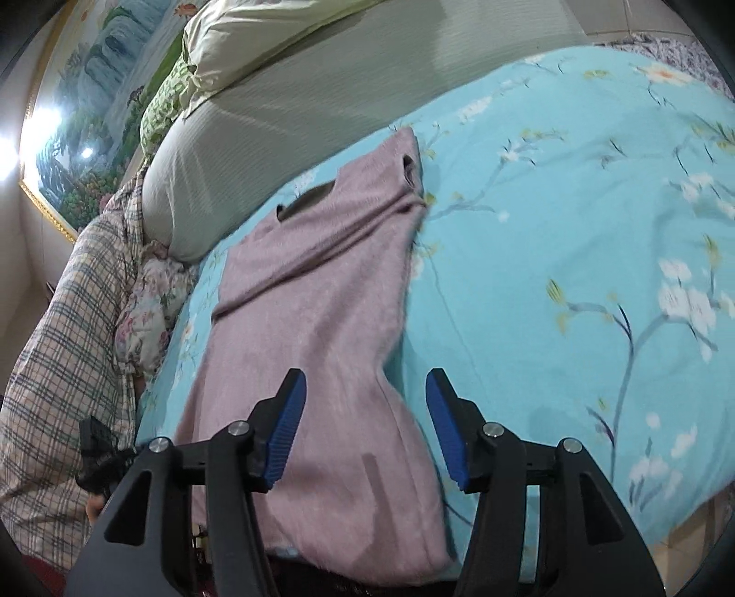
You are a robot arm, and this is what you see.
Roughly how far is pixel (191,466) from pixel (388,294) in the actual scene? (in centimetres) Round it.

around 22 cm

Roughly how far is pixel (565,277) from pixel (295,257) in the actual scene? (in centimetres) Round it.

around 36 cm

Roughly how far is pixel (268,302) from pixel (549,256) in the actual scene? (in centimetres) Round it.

around 36 cm

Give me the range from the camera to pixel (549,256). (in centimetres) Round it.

around 18 cm

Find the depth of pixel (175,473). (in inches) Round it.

around 2 in

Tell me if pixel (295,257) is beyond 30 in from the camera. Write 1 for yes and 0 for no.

0

